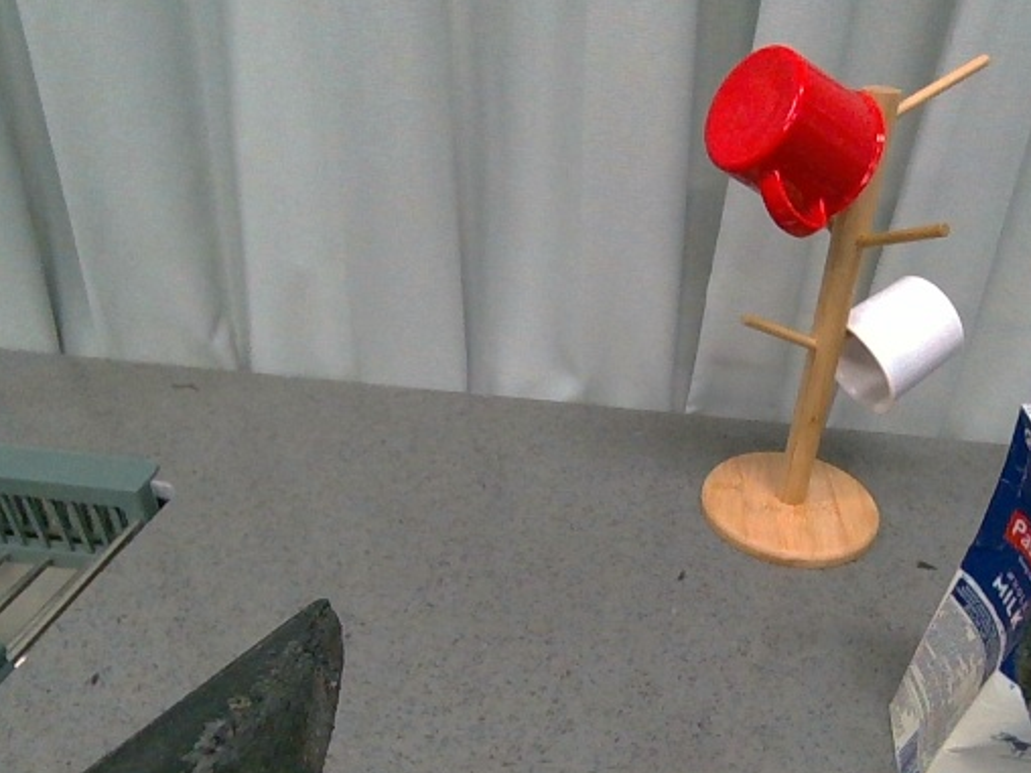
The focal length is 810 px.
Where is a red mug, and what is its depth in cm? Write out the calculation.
Position in the image: (794, 134)
Edges: (732, 71), (858, 194)
Size in the image = sqrt((858 - 732)**2 + (194 - 71)**2) = 176 px
Physical size ~ 9.3 cm
Depth = focal length * physical size / size in the image = 810 * 9.3 / 176 = 42.8 cm
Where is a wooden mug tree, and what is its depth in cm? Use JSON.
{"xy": [790, 510], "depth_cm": 59.3}
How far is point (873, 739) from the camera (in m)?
0.44
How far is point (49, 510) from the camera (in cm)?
61.2
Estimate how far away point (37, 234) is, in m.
0.72
